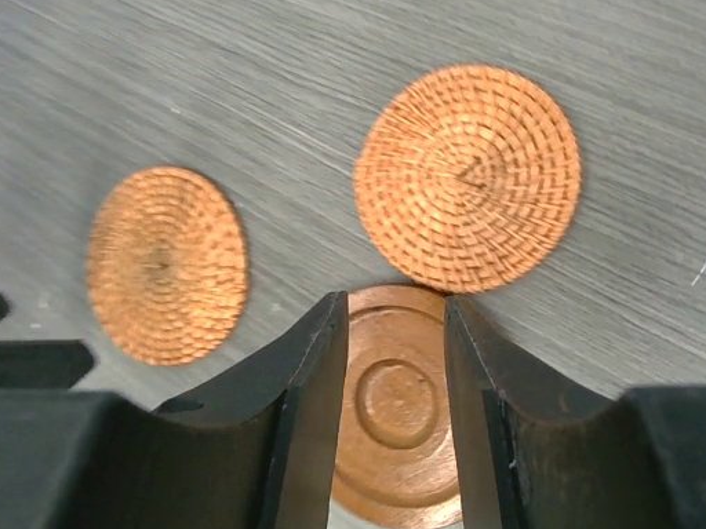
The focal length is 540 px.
Side to side, the width of the woven coaster located at (469, 166) is about 97 millimeters.
The distance from the camera to the woven coaster located at (469, 166) is 232 millimeters.
The camera depth at the wooden coaster located at (396, 478) is 240 millimeters.
